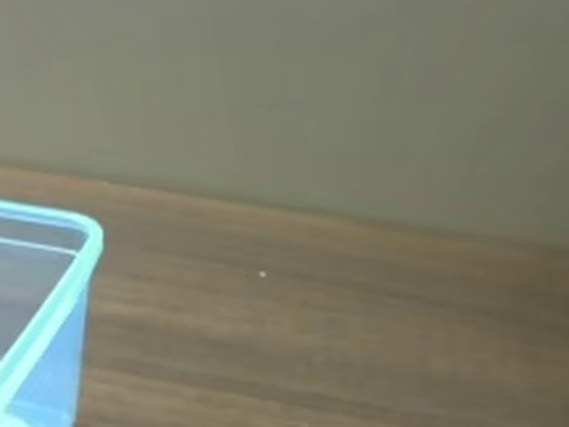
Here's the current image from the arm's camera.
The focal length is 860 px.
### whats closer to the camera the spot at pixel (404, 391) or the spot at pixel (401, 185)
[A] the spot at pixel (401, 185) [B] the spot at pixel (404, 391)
B

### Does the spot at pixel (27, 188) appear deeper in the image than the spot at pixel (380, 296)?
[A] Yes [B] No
A

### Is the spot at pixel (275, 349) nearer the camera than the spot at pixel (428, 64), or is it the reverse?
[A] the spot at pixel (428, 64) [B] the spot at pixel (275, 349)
B

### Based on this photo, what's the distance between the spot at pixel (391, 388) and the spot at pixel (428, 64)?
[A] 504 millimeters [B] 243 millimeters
B

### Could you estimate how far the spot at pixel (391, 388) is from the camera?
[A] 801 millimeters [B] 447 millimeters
B

